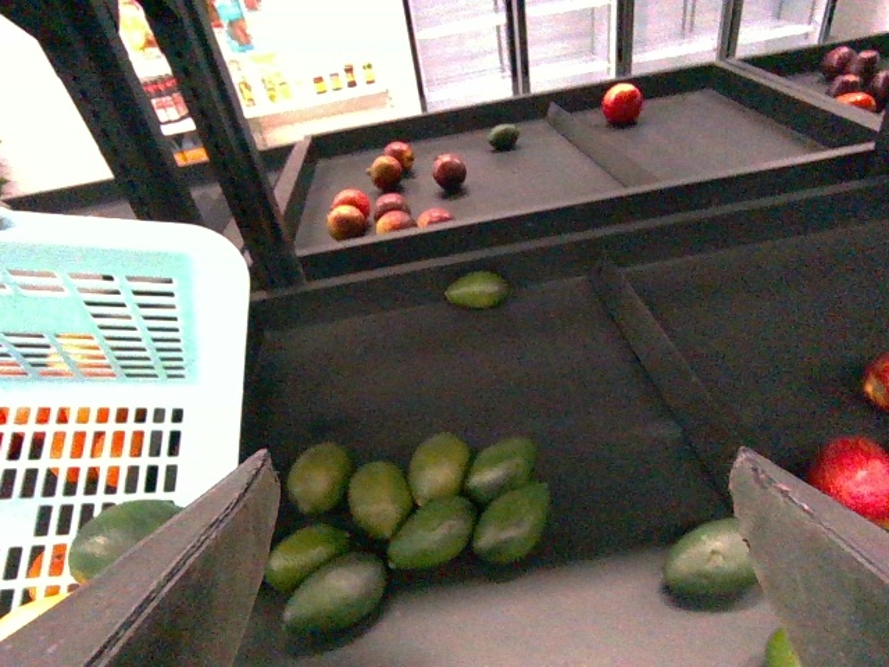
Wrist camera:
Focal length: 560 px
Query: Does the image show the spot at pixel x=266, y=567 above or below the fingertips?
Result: Below.
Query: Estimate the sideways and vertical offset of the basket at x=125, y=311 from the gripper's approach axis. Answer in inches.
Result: Left by 8.8 inches, down by 3.9 inches.
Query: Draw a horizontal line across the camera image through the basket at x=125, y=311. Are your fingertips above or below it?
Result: Below.
